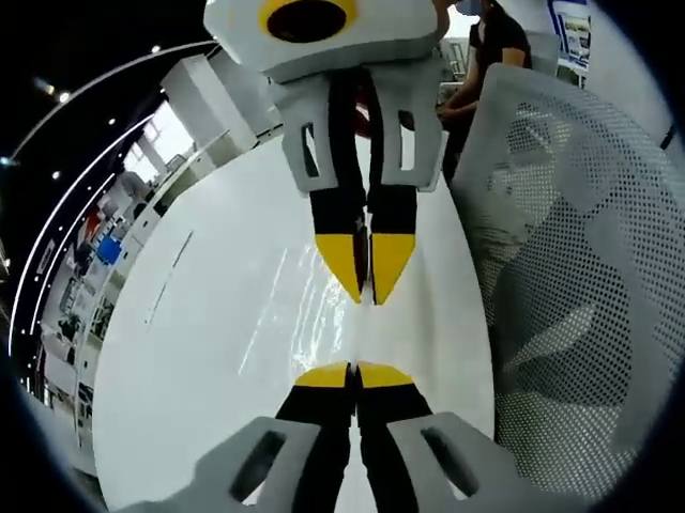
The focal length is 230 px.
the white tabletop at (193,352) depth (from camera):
9.6 inches.
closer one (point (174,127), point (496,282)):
Point (496,282).
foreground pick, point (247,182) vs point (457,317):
Point (457,317).
